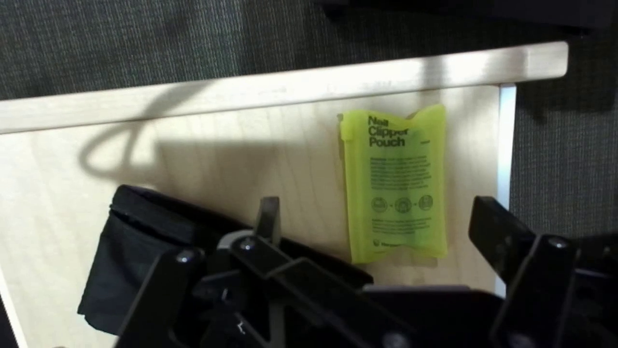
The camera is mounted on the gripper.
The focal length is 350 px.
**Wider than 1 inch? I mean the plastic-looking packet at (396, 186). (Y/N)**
Y

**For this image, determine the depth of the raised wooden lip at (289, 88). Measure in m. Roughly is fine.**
Depth: 0.20 meters.

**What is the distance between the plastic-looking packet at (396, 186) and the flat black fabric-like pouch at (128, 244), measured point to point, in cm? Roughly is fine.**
Roughly 15 centimeters in a straight line.

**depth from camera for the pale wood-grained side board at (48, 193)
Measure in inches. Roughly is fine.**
I'd say 9 inches.

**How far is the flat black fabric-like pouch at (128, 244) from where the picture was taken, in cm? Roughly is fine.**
Around 20 centimeters.

